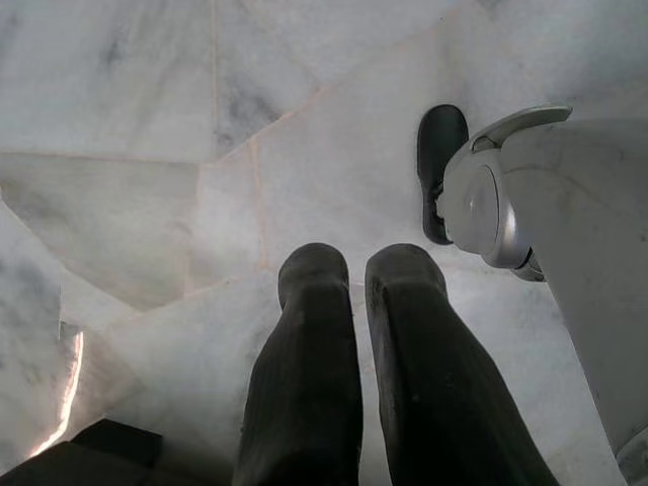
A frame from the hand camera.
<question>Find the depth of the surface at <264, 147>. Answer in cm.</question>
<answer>59.7 centimeters from the camera.</answer>
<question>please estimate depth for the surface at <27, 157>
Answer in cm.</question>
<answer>Roughly 64.9 centimeters.</answer>
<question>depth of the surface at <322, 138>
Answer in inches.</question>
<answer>Its depth is about 23.0 inches.</answer>
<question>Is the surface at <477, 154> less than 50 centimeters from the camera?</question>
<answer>Yes.</answer>
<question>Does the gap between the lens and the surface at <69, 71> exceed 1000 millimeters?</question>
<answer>No.</answer>
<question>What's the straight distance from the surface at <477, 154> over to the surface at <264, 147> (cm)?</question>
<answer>approx 38.1 centimeters</answer>
